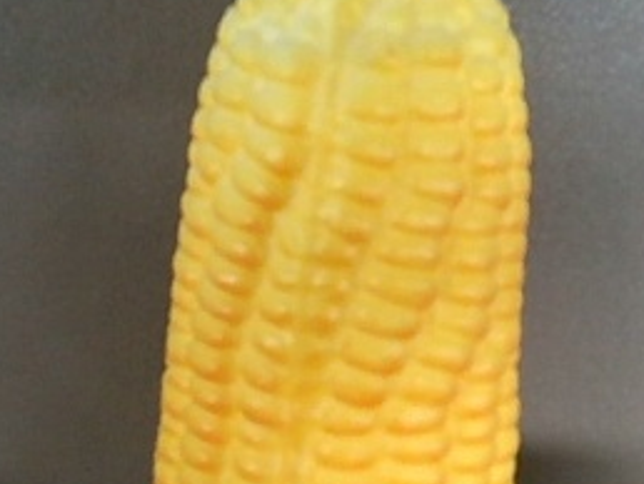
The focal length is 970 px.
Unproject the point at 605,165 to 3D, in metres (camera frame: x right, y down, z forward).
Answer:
(0.041, -0.011, 0.141)

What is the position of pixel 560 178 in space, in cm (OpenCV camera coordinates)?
(3.5, -0.9, 14.2)

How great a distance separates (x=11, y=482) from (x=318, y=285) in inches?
3.28

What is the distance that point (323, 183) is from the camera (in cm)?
10.5

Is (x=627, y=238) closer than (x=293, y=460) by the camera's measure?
No

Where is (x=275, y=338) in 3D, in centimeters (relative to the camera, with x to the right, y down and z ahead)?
(-0.5, 1.1, 11.0)

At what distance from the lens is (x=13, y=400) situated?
0.514 feet

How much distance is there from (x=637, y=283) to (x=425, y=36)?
2.50 inches

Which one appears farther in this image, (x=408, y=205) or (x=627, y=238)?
(x=627, y=238)

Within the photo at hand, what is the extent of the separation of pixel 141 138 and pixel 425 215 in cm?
5.5

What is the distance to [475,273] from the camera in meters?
0.108

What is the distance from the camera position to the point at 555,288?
14.7cm

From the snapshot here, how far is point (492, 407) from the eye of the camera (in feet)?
0.375

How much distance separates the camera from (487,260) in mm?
108

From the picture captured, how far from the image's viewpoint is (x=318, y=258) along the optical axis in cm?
10.6

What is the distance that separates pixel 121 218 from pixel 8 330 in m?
0.027

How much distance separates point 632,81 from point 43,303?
9.4 centimetres

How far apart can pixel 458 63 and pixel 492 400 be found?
1.56 inches

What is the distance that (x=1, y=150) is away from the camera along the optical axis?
0.471 feet

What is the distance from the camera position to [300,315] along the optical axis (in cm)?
10.8

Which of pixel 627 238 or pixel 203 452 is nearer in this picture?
pixel 203 452
